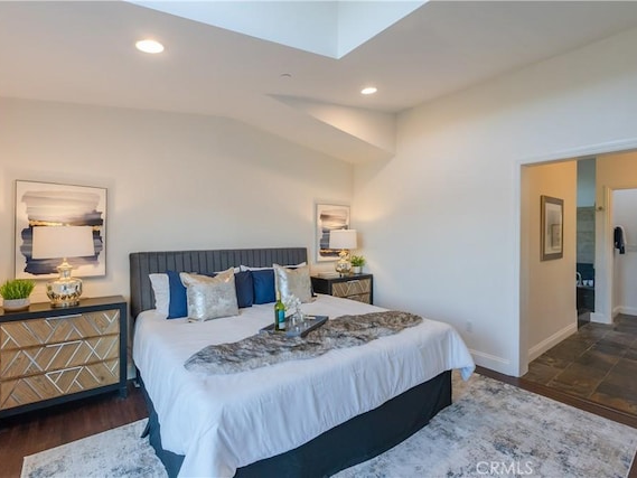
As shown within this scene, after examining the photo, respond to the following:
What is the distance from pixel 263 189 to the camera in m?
4.49

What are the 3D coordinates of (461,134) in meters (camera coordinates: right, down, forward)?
(1.64, -1.19, 3.91)

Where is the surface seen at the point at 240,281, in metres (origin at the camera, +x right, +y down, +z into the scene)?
(-0.81, 0.44, 3.66)

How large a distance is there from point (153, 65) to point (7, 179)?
5.27 feet

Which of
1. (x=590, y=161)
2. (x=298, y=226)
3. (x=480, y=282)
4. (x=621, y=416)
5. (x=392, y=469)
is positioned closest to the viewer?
(x=392, y=469)

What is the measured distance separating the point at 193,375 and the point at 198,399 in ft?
0.76

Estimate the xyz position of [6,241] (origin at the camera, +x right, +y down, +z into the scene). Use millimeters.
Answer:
(-2591, 19, 3007)

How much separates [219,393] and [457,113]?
12.3ft

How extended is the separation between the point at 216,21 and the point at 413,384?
2775 millimetres

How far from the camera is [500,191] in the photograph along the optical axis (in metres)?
3.56

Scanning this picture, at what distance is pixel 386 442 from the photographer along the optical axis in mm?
2342

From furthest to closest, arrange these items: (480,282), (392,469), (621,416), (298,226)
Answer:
(298,226)
(480,282)
(621,416)
(392,469)

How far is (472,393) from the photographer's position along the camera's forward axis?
3.11 m

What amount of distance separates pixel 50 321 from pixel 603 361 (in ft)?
18.0

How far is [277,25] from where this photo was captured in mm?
2524

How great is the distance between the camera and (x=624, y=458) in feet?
7.16

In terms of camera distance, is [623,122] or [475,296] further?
[475,296]

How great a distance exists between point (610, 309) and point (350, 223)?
14.2ft

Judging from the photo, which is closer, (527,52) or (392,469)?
(392,469)

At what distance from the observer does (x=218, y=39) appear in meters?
2.43

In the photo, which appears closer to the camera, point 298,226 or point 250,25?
point 250,25

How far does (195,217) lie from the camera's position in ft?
13.0

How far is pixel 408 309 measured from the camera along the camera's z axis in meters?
4.56
